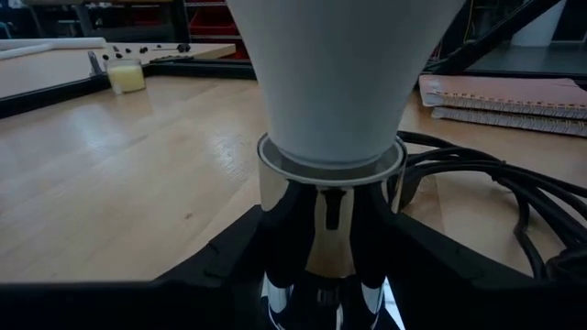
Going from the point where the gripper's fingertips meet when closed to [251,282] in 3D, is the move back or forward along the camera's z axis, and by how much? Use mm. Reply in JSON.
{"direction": "back", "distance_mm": 35}

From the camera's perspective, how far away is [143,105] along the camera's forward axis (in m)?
0.374

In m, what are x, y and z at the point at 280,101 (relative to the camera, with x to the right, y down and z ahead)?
(-0.004, -0.016, 0.070)

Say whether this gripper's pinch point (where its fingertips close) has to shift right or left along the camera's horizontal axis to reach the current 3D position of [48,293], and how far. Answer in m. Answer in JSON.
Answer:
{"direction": "left", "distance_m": 0.039}

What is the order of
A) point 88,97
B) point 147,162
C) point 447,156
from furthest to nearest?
point 88,97
point 147,162
point 447,156

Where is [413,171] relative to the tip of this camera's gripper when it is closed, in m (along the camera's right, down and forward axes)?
(0.062, -0.017, 0.073)

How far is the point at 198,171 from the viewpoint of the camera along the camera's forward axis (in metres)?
0.222

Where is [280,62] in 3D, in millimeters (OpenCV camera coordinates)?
(-3, -22, 63)

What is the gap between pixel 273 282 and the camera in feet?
0.312

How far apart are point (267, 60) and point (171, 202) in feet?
0.491

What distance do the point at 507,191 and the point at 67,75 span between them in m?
0.692

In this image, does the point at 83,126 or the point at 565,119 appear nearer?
the point at 565,119

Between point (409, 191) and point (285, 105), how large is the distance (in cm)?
13.0

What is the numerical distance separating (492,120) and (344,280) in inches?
11.33

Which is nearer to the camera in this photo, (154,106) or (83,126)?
(83,126)

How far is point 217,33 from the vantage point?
10.286 ft

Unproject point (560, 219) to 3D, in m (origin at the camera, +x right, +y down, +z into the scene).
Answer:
(0.135, 0.026, 0.150)

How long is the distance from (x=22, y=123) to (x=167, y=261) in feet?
1.039

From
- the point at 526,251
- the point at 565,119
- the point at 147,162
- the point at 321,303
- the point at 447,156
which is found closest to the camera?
the point at 321,303

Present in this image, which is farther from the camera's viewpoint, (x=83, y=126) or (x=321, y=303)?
(x=83, y=126)

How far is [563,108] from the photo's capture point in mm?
273

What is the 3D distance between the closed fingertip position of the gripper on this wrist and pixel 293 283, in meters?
0.027

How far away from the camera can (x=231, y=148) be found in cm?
25.7

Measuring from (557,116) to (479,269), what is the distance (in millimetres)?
310

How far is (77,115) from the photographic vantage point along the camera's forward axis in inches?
13.58

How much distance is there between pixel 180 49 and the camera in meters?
0.814

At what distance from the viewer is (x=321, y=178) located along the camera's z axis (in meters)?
0.076
